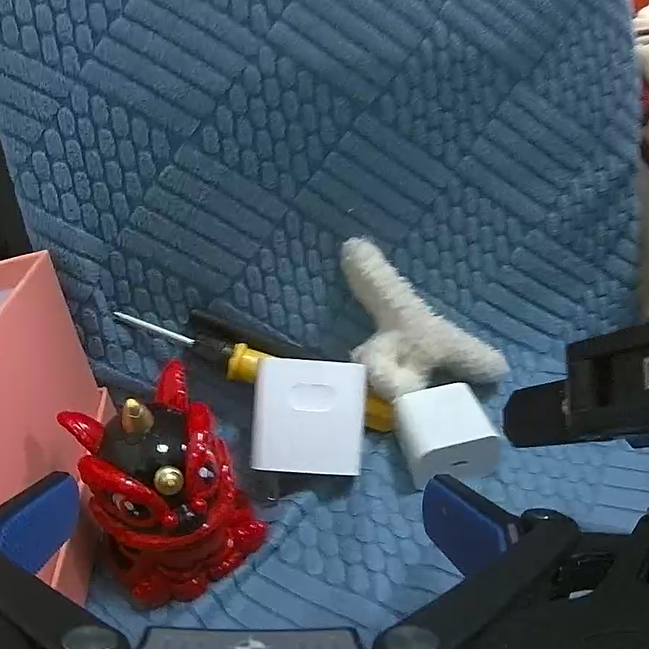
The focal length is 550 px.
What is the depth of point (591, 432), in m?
0.098
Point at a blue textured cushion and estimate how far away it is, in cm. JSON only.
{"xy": [231, 87], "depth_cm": 23.6}
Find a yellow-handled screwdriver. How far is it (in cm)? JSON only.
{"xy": [239, 359], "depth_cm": 27.7}
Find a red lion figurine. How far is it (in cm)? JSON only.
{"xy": [178, 524], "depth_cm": 18.9}
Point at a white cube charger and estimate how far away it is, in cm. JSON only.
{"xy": [445, 432], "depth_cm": 23.9}
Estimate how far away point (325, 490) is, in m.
0.252
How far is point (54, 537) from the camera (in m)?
0.121
